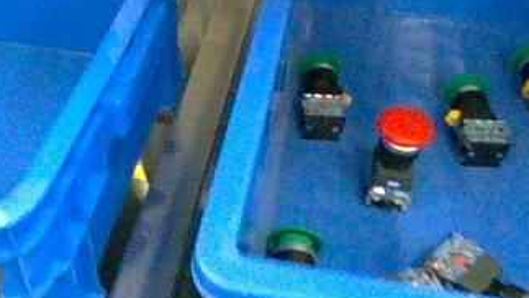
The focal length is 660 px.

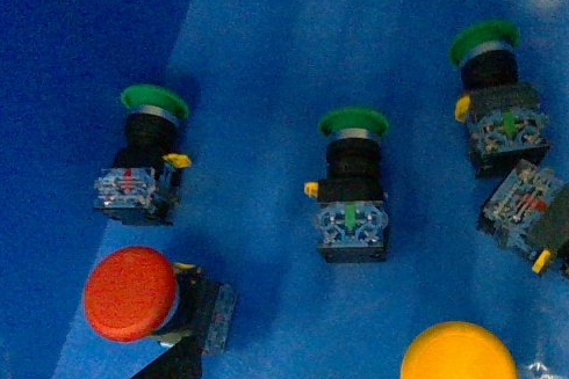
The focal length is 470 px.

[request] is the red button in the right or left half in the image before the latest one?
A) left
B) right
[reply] B
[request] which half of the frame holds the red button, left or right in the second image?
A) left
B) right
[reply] A
